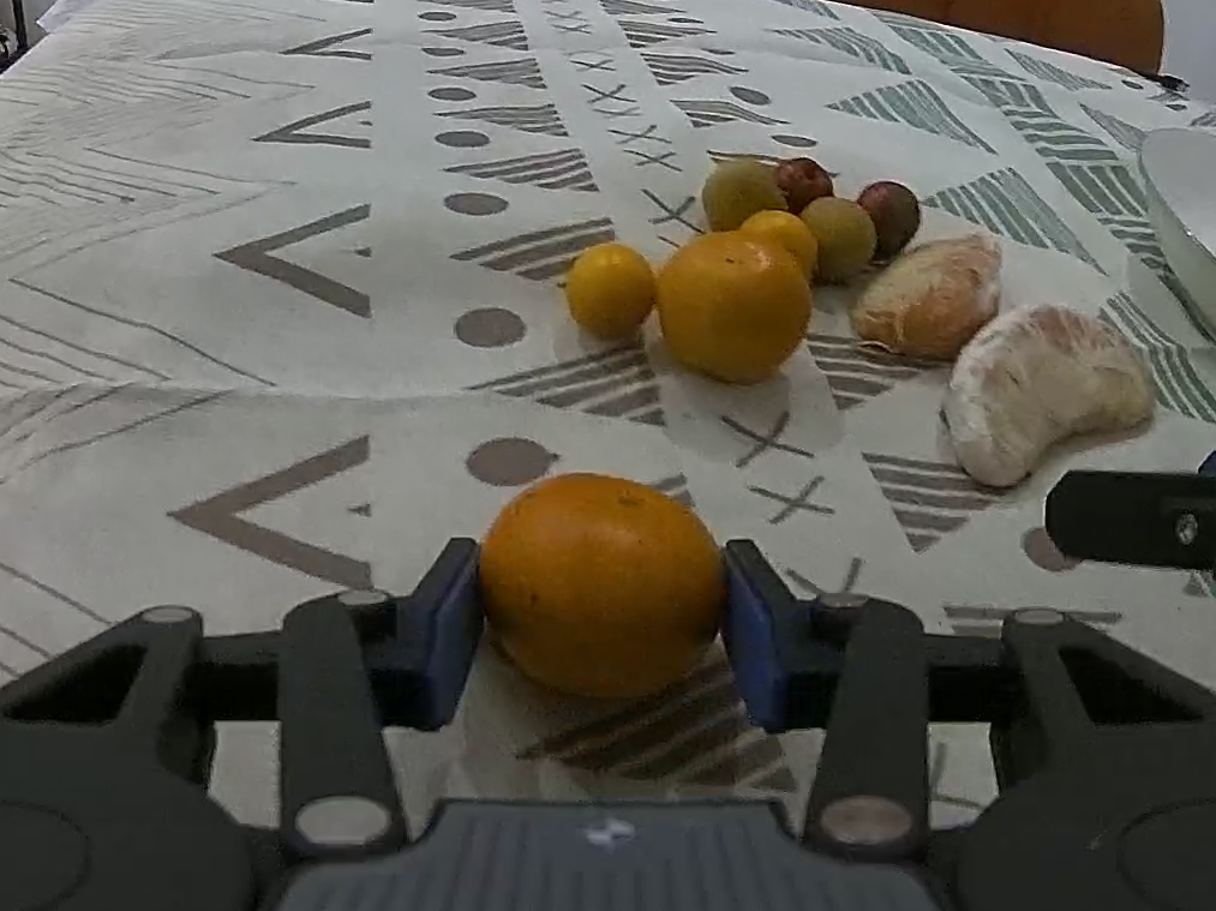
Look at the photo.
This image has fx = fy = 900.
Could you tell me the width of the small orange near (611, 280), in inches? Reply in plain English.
The width of the small orange near (611, 280) is 0.9 in.

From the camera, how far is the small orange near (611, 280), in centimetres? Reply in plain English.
Seen from the camera, the small orange near (611, 280) lies at a depth of 22.6 cm.

